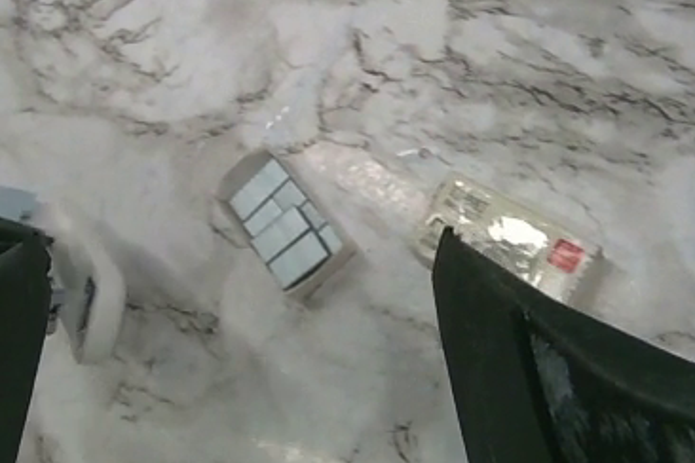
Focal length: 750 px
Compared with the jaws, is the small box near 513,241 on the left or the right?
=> Right.
